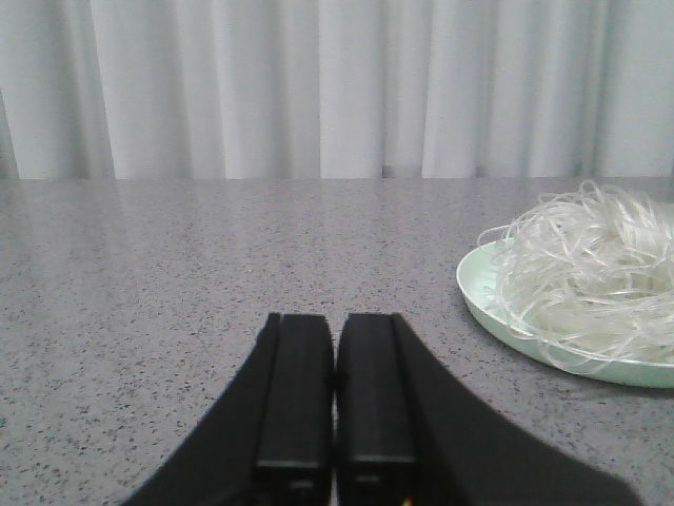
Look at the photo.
<question>Camera distance of the spot at pixel (x=312, y=26) in millimeters?</question>
<answer>Approximately 680 millimetres</answer>
<question>In this photo, does the spot at pixel (x=450, y=373) lie less than 50 millimetres from the point the shot was taken from?</question>
<answer>No</answer>
<question>Work out how far the spot at pixel (x=225, y=438) is from the camera's viewpoint. [millimeters]</question>
<answer>Approximately 74 millimetres</answer>
<question>The spot at pixel (x=499, y=286) is how far from the spot at pixel (x=91, y=474) in millimeters?</question>
<answer>Approximately 258 millimetres</answer>
<question>Which is nearer to us in this shot, the spot at pixel (x=424, y=293) or the spot at pixel (x=91, y=474)?</question>
<answer>The spot at pixel (x=91, y=474)</answer>
<question>Is the spot at pixel (x=499, y=286) more than 700 millimetres from where the picture was taken?</question>
<answer>No</answer>
